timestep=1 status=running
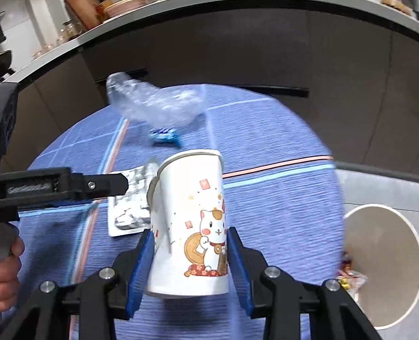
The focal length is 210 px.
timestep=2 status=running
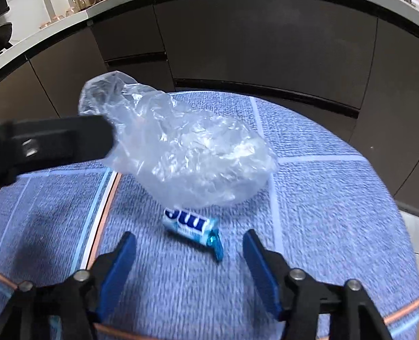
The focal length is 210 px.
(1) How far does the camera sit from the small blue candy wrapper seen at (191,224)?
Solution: roughly 137 mm
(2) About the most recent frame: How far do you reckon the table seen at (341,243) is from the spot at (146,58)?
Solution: roughly 827 mm
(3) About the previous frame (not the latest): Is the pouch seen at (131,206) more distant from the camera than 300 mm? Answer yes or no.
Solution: no
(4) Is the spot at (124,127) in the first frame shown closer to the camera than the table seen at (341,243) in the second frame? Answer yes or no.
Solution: no
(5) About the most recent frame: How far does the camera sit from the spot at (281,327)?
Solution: roughly 97 mm
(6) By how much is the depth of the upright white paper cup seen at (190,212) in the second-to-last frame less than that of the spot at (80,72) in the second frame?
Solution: 573 mm
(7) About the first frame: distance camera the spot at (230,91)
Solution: roughly 366 mm
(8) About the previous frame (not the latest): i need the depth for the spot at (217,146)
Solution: roughly 260 mm
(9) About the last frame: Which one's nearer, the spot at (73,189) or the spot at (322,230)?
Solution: the spot at (322,230)
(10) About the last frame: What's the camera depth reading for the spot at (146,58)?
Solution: roughly 700 mm
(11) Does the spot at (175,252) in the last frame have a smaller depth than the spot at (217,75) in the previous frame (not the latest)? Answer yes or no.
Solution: yes
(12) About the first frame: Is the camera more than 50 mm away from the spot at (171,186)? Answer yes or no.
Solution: yes
